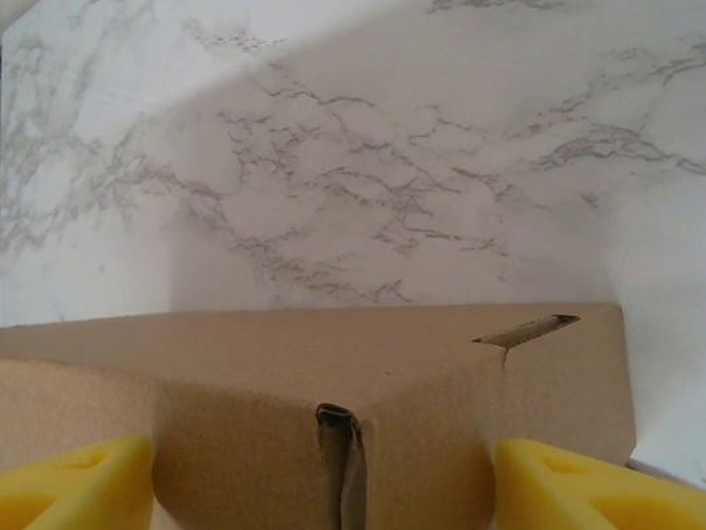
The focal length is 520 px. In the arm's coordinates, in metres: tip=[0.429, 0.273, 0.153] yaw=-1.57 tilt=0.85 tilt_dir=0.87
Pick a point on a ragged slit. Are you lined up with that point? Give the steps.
Ragged slit: at (340, 437)
Going straight down, the gripper lands at: (324, 465)
Gap right in the picture: about 0.016 m
Gap up in the picture: about 0.011 m
Picture right, in the arm's axes = (cos(yaw), sin(yaw)) = (cos(-1.57), sin(-1.57)) = (0.001, -1.000)
Picture up, in the arm's axes = (-sin(yaw), cos(yaw)) = (1.000, 0.001)
Move = gap right * picture right + gap up * picture up = 0.016 * (0.001, -1.000) + 0.011 * (1.000, 0.001) = (0.011, -0.016) m
Goal = tip + move = (0.429, 0.273) + (0.011, -0.016) = (0.440, 0.257) m
Distance to move = sqrt(0.011^2 + (-0.016)^2) = 0.019 m
Lined up (within 0.02 m)? 0.019 < 0.02, so yes
